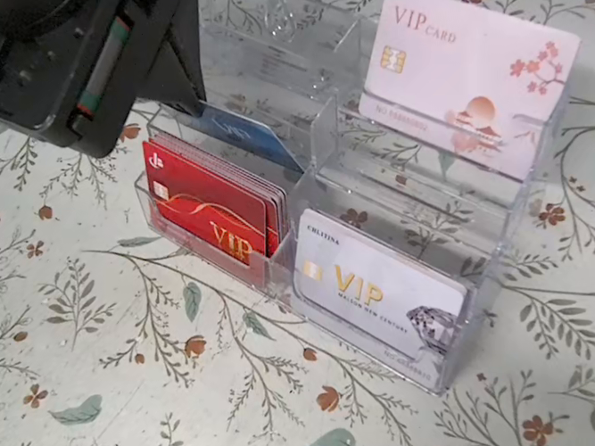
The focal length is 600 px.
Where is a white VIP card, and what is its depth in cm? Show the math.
Pixel: (401, 301)
Edge pixels: (296, 249), (455, 331)
Span in pixels = sqrt((455 - 296)^2 + (331 - 249)^2) = 179 px
Physical span: about 8.3 cm
Depth = focal length * physical span / span in pixels = 600 * 8.3 / 179 = 27.8 cm
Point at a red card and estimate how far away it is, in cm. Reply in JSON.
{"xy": [205, 204], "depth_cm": 31.9}
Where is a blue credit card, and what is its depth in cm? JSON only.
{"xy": [247, 137], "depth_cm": 31.1}
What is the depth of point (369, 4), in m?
0.435
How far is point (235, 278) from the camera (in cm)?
33.3
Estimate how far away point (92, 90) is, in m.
0.188
